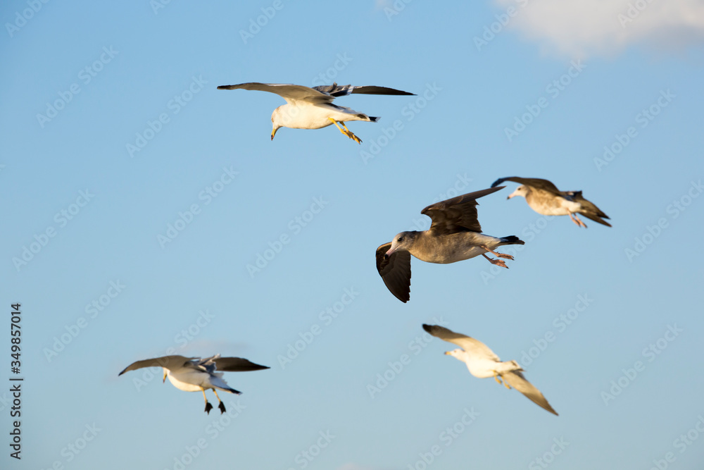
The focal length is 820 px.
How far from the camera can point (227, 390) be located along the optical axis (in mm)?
14211

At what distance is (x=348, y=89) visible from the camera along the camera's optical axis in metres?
17.0

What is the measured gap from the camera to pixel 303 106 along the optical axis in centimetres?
1723

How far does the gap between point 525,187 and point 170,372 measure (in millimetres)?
7224

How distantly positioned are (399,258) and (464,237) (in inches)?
128

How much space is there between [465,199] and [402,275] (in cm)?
504

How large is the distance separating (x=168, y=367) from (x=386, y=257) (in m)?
6.15

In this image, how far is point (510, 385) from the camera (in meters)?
14.2

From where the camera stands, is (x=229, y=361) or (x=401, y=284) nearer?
(x=229, y=361)

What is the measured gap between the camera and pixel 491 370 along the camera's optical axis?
13.7 metres

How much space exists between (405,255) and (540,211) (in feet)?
19.6

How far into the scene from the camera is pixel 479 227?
55.4 feet

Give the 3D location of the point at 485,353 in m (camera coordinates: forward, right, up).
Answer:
(13.85, 2.26, -2.00)

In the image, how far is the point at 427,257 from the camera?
55.1ft

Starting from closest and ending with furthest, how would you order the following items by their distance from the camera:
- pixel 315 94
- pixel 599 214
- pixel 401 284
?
pixel 599 214
pixel 315 94
pixel 401 284

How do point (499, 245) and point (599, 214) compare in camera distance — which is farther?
point (499, 245)

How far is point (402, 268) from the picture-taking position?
19625mm

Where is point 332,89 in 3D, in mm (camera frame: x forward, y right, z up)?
(17031, -403, 3030)

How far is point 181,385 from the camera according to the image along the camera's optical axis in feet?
49.0

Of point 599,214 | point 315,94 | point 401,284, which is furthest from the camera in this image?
point 401,284

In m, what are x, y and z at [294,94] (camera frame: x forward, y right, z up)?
(16.80, -1.18, 2.87)

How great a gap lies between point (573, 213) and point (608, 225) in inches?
24.6

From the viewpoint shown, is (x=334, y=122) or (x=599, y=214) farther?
(x=334, y=122)
